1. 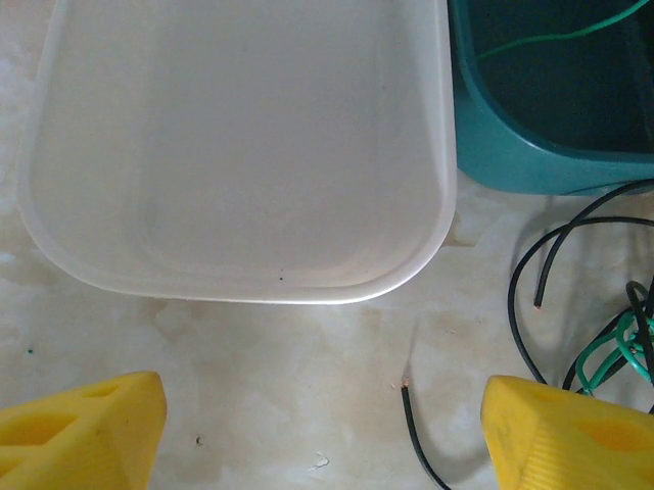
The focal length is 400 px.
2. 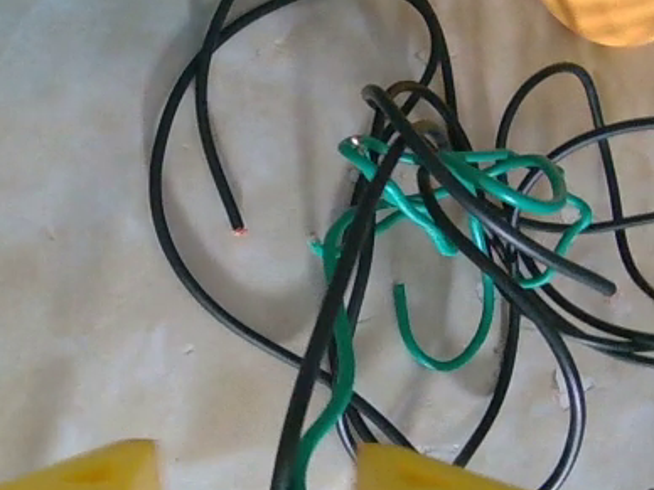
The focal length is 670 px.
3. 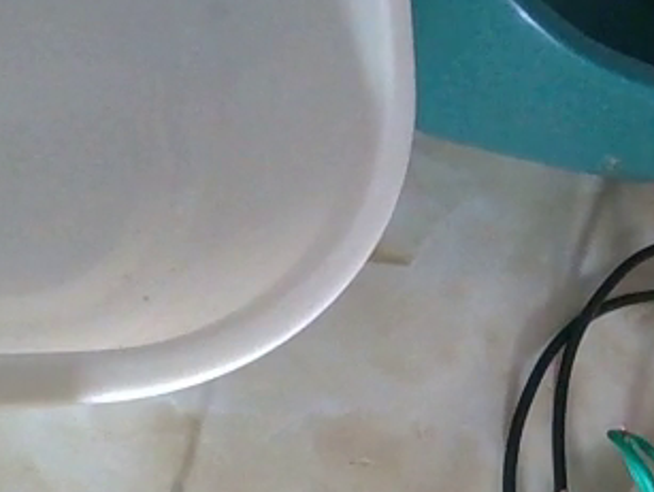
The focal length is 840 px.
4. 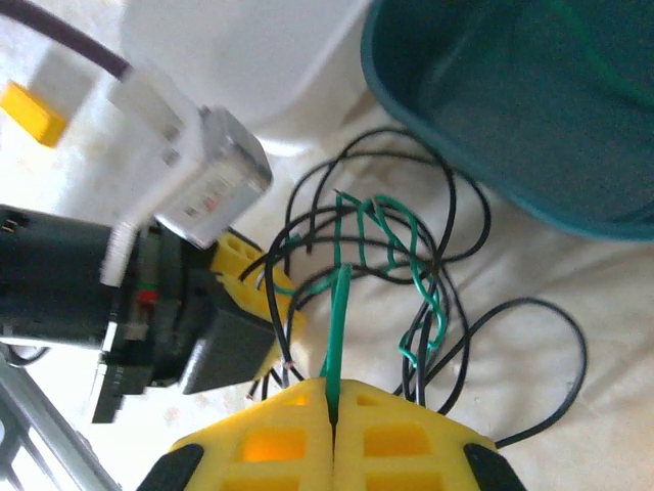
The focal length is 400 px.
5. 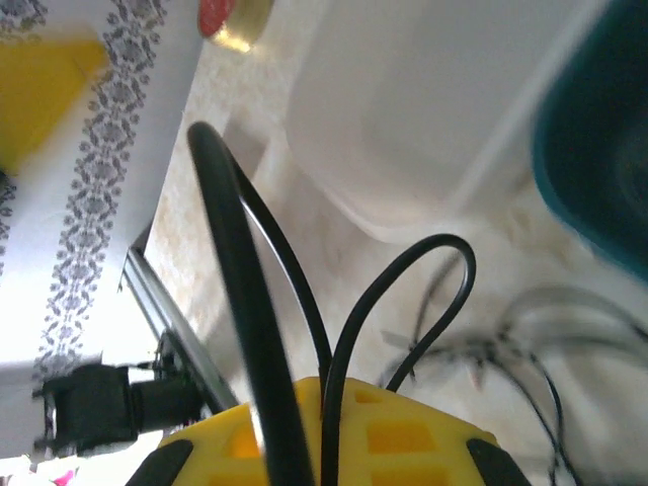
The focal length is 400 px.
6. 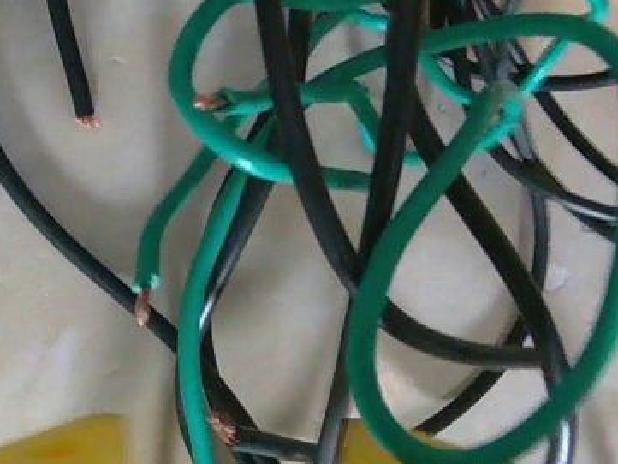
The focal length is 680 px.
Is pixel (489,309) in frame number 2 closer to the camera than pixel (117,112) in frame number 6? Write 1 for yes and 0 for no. 0
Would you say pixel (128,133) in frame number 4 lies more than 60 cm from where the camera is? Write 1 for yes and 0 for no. 0
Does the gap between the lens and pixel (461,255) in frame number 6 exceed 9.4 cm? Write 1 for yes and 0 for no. 1
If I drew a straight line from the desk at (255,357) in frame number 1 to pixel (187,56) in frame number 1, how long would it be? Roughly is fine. 17 cm
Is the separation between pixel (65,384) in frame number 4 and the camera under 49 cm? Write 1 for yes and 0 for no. 1
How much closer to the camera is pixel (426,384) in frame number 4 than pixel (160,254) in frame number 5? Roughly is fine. 38 cm
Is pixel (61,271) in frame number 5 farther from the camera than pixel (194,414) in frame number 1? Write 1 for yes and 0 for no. 1
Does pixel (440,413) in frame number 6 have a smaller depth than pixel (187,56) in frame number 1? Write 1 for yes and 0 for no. 1
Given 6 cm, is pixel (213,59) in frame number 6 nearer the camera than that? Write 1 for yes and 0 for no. 0
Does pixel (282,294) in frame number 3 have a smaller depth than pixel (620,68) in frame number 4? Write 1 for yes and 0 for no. 1
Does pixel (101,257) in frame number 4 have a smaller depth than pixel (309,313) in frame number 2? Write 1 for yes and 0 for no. 1
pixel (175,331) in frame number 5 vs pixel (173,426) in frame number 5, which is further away pixel (175,331) in frame number 5
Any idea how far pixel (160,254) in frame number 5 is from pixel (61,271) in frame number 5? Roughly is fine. 19 cm
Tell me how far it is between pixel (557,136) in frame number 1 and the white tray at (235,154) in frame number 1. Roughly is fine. 19 cm
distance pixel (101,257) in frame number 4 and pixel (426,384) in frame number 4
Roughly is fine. 16 cm
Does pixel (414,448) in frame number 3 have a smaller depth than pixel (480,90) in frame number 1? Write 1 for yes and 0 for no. 0
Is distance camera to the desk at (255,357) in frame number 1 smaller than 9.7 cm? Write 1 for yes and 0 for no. 0
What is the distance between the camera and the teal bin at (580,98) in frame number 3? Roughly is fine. 17 cm
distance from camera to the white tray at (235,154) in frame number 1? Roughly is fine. 22 cm
